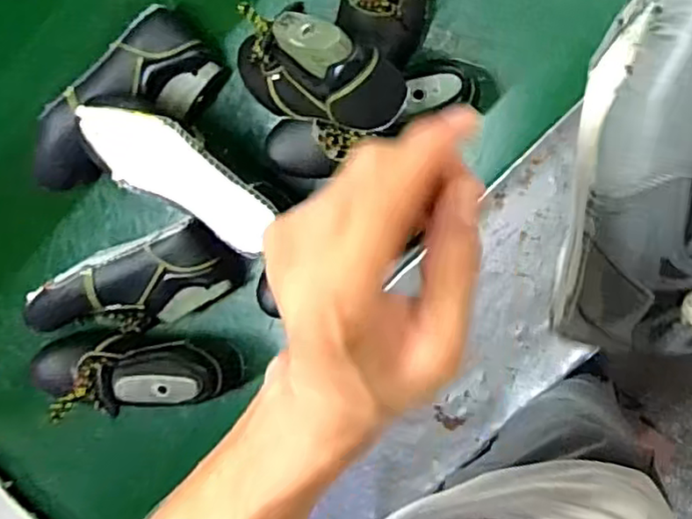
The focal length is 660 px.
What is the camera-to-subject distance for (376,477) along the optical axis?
0.889 metres

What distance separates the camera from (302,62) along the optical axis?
2.109ft

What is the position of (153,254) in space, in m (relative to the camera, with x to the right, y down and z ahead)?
(-0.224, -0.013, 0.870)

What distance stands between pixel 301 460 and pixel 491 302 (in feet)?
1.619

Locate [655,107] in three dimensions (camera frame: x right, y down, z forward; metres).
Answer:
(0.122, -0.060, 0.238)

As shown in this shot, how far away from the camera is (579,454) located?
596 mm

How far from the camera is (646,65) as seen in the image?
0.794 ft

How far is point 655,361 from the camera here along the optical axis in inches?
53.70

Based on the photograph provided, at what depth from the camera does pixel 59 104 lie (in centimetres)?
83.9

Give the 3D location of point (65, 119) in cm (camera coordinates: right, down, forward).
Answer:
(-32.6, -17.5, 85.7)

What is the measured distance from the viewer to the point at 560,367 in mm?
768

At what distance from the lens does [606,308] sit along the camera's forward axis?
1.178ft

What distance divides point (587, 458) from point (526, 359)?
0.652 ft

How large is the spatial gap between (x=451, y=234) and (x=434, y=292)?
2.4cm

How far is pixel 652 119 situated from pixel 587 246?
0.343 ft

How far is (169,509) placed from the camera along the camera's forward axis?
37.3 cm
